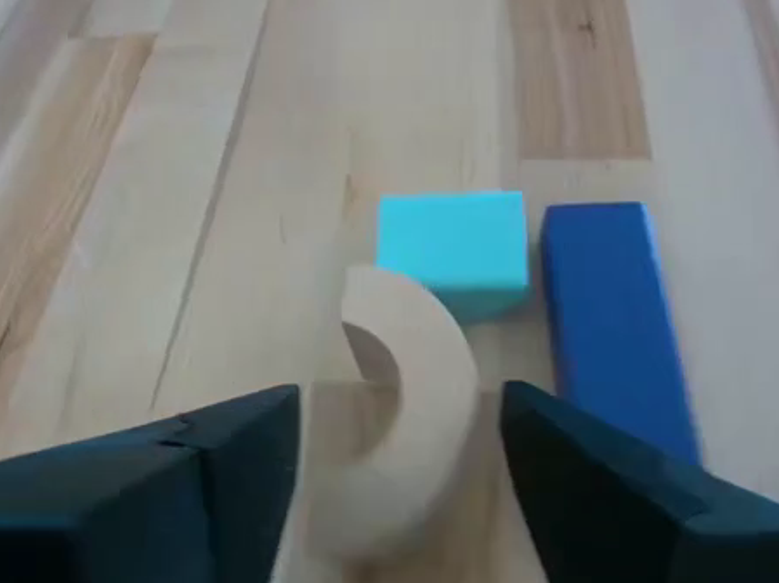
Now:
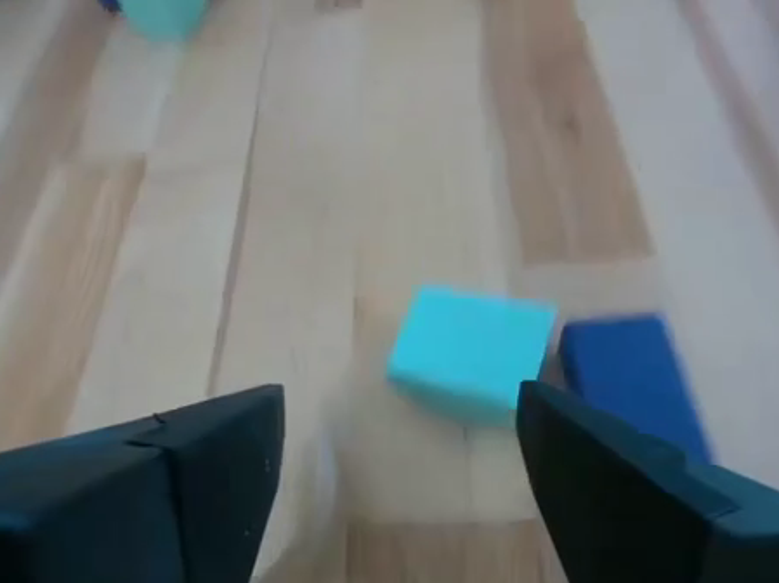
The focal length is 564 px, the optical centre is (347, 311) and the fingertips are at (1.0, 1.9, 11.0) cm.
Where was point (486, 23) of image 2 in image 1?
out of view
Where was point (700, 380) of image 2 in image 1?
[675, 279]
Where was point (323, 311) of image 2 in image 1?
[314, 198]
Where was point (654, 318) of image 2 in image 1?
[637, 206]
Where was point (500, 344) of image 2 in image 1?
[481, 239]
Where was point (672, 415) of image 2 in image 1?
[641, 303]
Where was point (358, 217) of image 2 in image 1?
[357, 108]
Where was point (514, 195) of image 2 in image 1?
[517, 92]
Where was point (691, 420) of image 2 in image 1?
[659, 305]
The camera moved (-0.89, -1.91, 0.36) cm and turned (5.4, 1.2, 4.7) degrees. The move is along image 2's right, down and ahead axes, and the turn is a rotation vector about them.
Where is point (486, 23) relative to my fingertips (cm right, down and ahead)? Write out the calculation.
Match in image 1: out of view, so can't triangulate
Depth: about 23.5 cm
Right of the camera = (x - centre x) * depth / focal length = (486 - 347) * 23.5 / 564 = 5.8 cm
Down from the camera = (y - centre y) * depth / focal length = (23 - 311) * 23.5 / 564 = -12.0 cm
Offset = (right, down, depth) - fingertips = (5.8, -12.0, 23.5) - (1.0, 1.9, 11.0) = (4.8, -13.9, 12.5) cm
If I closed now, would that point be between the fingertips? no
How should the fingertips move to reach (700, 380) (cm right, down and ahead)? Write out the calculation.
Match in image 1: (675, 279)
Lens distortion: small
Corrected for the turn = (675, 279) rotated by (-5.4, -1.2, -4.7) degrees = (657, 306)
Shift in y = 306 - 380 = -74 px
Pixels from centre = 306 - 311 = -5 px
Depth = (focal length * move down - pixels from centre * move ahead) / shift = (564 * (-1.91) - (-5) * 0.36) / (-74) = (-1077.24 - (-1.8)) / (-74) = -1075.44 / (-74) = 14.5 cm
Right of the camera = (x - centre x) * depth / focal length = (700 - 347) * 14.5 / 564 = 9.1 cm
Down from the camera = (y - centre y) * depth / focal length = (380 - 311) * 14.5 / 564 = 1.8 cm
Offset = (right, down, depth) - fingertips = (9.1, 1.8, 14.5) - (1.0, 1.9, 11.0) = (8.1, -0.1, 3.5) cm
If I closed now, would that point be between the fingertips? no
